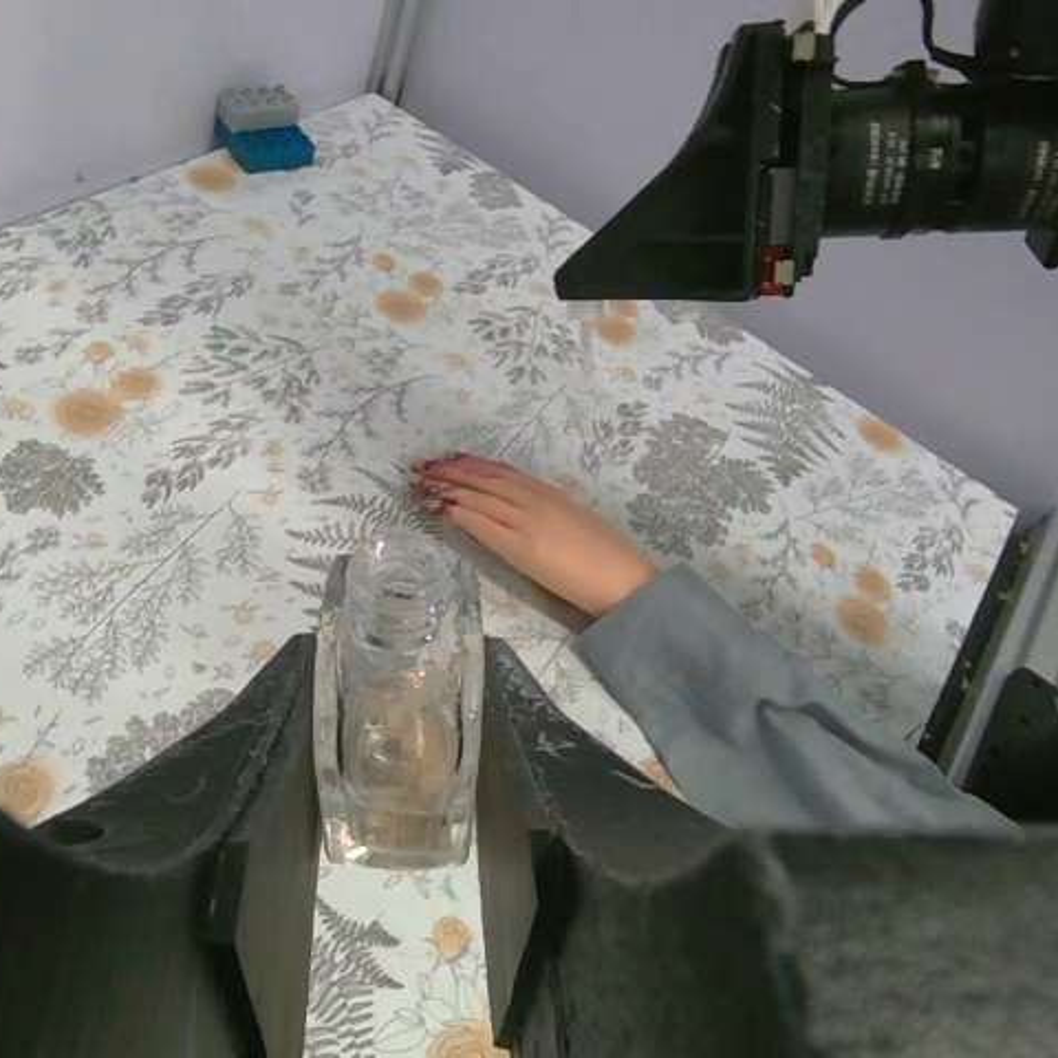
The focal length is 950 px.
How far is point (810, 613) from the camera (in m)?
0.632
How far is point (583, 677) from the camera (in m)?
0.557
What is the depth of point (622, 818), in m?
0.079
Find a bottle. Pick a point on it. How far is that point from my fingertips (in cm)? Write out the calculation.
Where the fingertips would meet: at (398, 658), depth: about 14.9 cm
Bottle: at (397, 629), depth: about 11.3 cm
Forward = object depth - fingertip depth = 11.3 - 14.9 = -3.6 cm
Right of the fingertips: about 0.0 cm
Down from the fingertips: about -0.8 cm
Straight-line distance = sqrt(forward^2 + right^2 + down^2) = sqrt((-3.6)^2 + 0.0^2 + (-0.8)^2) = 3.7 cm
